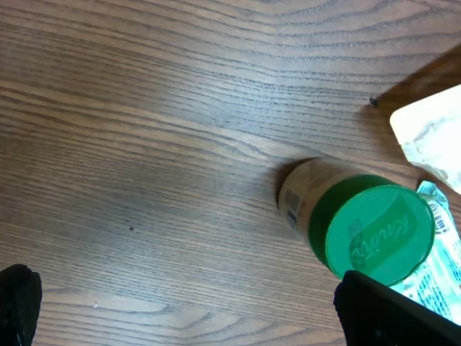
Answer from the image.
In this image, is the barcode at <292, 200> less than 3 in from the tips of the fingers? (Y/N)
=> N
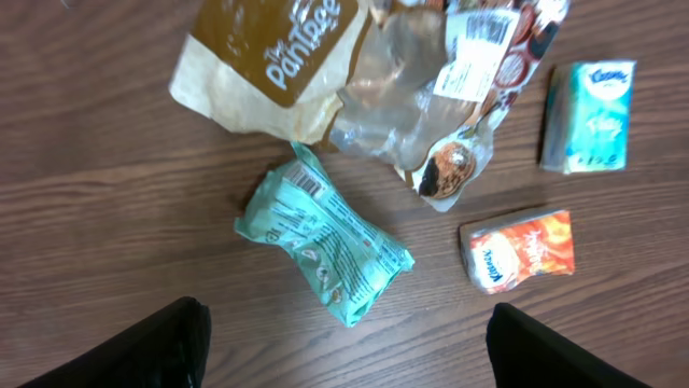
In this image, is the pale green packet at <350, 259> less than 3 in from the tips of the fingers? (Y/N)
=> N
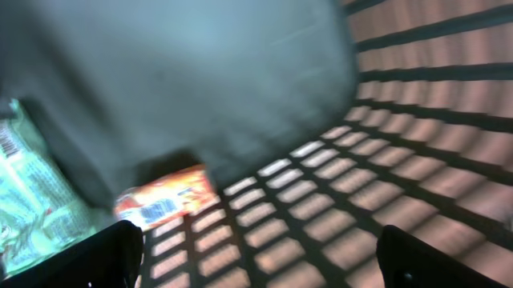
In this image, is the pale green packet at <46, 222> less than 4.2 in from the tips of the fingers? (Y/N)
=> N
